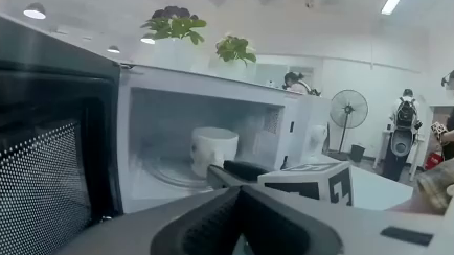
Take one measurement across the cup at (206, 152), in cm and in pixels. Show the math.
Actual span ≈ 9.6 cm
Endpoints: (190, 152), (236, 152)
Span in pixels = 236 − 190 = 46 px
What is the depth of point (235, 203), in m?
0.092
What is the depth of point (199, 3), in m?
4.139
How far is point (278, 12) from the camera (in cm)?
378.3
